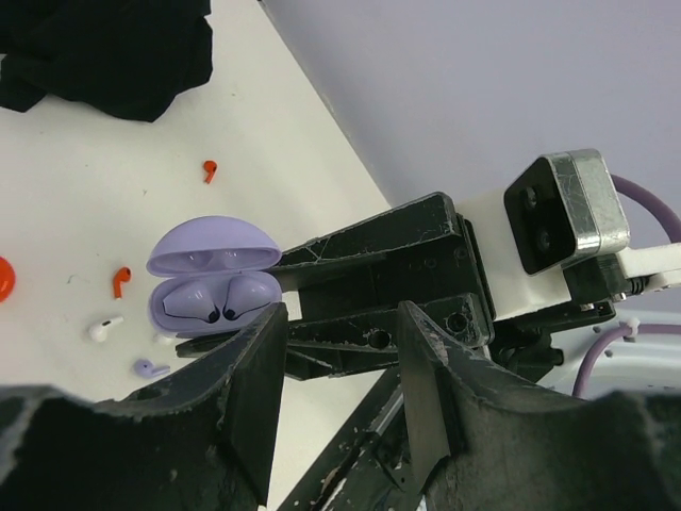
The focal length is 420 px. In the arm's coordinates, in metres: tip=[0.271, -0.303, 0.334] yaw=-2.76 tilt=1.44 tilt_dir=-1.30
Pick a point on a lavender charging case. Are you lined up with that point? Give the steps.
Lavender charging case: pixel (209, 250)
Going straight down, the gripper lands at: (297, 330)
Offset right in the picture ≈ -0.044 m
Offset up in the picture ≈ 0.016 m
Picture right, in the arm's axes = (cos(yaw), sin(yaw)) = (cos(-2.76), sin(-2.76)) = (-0.928, -0.372)
Picture up, in the arm's axes = (-sin(yaw), cos(yaw)) = (0.372, -0.928)
Move = offset right × picture right + offset up × picture up = -0.044 × (-0.928, -0.372) + 0.016 × (0.372, -0.928) = (0.047, 0.002) m
New position = tip + move = (0.271, -0.303) + (0.047, 0.002) = (0.318, -0.301) m
Distance to move = √(0.047² + 0.002²) = 0.047 m
Lined up (within 0.02 m)? 0.047 ≥ 0.02, so no
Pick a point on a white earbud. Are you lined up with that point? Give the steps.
White earbud: pixel (98, 332)
Going straight down, the gripper lands at: (297, 330)
Offset right in the picture ≈ -0.039 m
Offset up in the picture ≈ 0.070 m
Picture right, in the arm's axes = (cos(yaw), sin(yaw)) = (cos(-2.76), sin(-2.76)) = (-0.928, -0.372)
Picture up, in the arm's axes = (-sin(yaw), cos(yaw)) = (0.372, -0.928)
Move = offset right × picture right + offset up × picture up = -0.039 × (-0.928, -0.372) + 0.070 × (0.372, -0.928) = (0.062, -0.050) m
New position = tip + move = (0.271, -0.303) + (0.062, -0.050) = (0.333, -0.353) m
Distance to move = √(0.062² + (-0.050)²) = 0.080 m
Lined up (within 0.02 m)? 0.080 ≥ 0.02, so no
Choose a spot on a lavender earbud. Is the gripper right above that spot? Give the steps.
Lavender earbud: pixel (189, 300)
Going straight down, the gripper lands at: (297, 330)
Offset right in the picture ≈ -0.045 m
Offset up in the picture ≈ 0.001 m
Picture right, in the arm's axes = (cos(yaw), sin(yaw)) = (cos(-2.76), sin(-2.76)) = (-0.928, -0.372)
Picture up, in the arm's axes = (-sin(yaw), cos(yaw)) = (0.372, -0.928)
Move = offset right × picture right + offset up × picture up = -0.045 × (-0.928, -0.372) + 0.001 × (0.372, -0.928) = (0.042, 0.016) m
New position = tip + move = (0.271, -0.303) + (0.042, 0.016) = (0.313, -0.287) m
Distance to move = √(0.042² + 0.016²) = 0.045 m
Lined up (within 0.02 m)? 0.045 ≥ 0.02, so no
